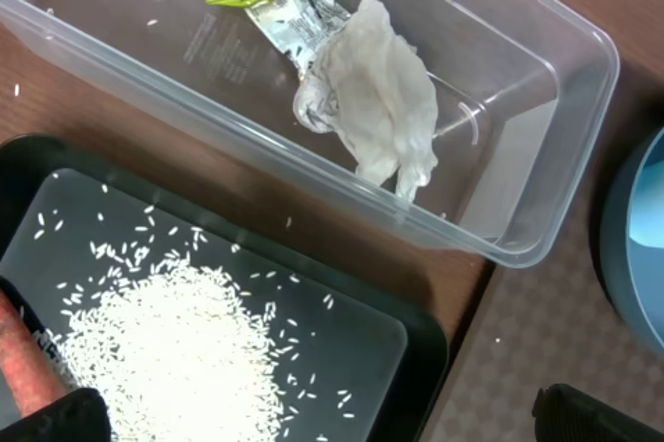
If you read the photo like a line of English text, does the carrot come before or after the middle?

before

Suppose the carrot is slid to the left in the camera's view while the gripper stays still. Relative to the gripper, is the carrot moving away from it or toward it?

away from it

